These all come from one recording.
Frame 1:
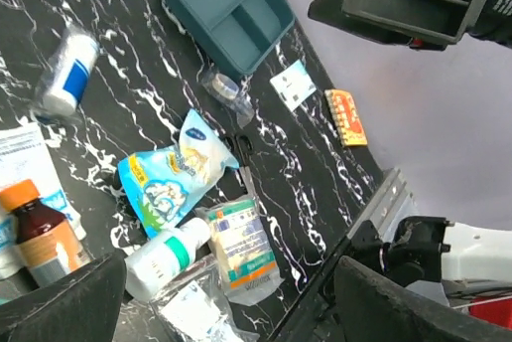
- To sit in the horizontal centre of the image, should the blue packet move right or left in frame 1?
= right
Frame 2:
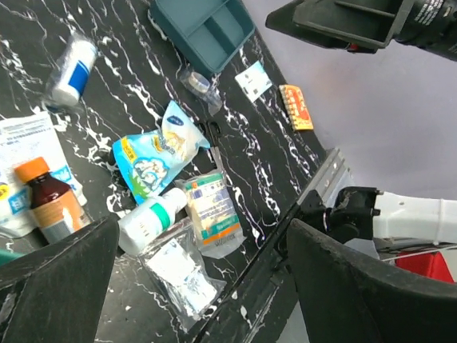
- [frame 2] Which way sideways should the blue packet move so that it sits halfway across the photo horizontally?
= right
